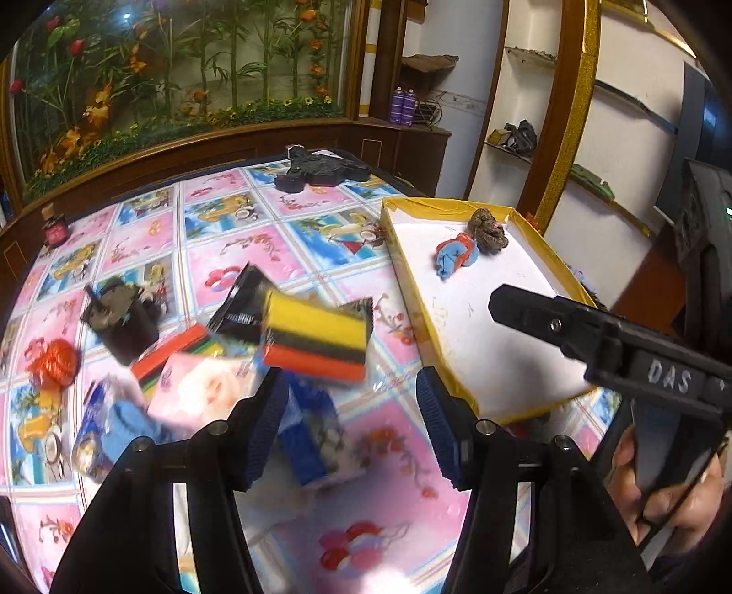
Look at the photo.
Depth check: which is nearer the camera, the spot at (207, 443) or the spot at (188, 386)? the spot at (207, 443)
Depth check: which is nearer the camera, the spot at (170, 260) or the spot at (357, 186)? the spot at (170, 260)
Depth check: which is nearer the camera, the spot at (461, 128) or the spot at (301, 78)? the spot at (301, 78)
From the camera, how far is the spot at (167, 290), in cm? approximately 27.3 cm
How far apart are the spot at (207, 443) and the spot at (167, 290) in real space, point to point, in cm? approximately 27.4 cm
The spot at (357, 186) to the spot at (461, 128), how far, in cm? approximately 124.0 cm
